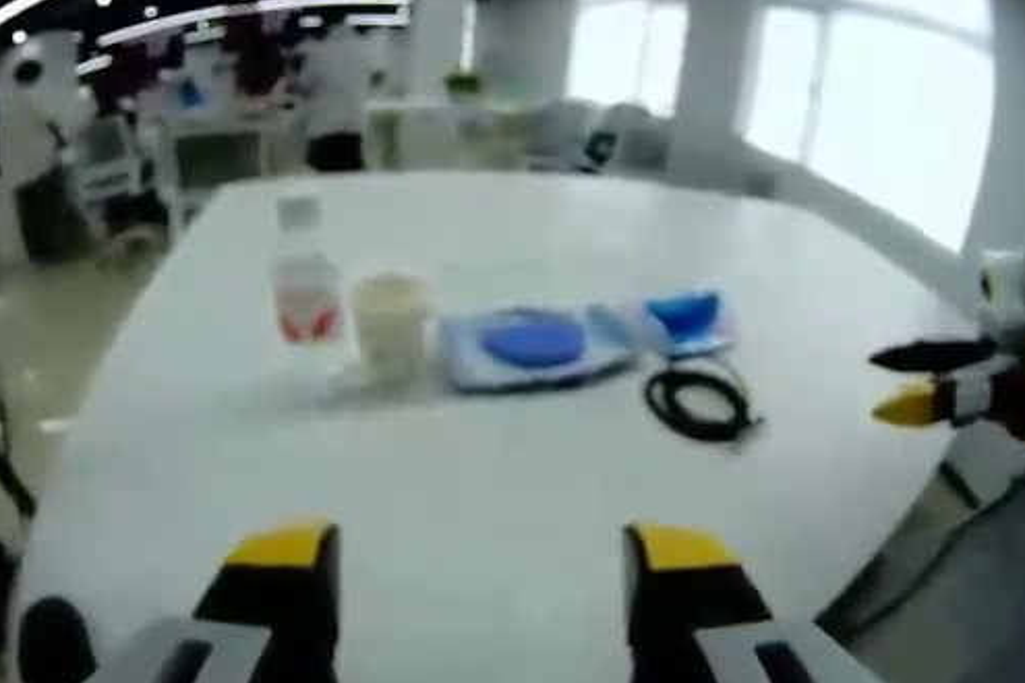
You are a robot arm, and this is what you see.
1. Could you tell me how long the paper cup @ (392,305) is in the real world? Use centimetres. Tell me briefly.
Looks like 9.7 centimetres.
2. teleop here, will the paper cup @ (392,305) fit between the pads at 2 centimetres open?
Nope
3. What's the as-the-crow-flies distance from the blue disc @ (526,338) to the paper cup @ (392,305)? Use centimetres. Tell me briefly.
Straight line: 15.5 centimetres.
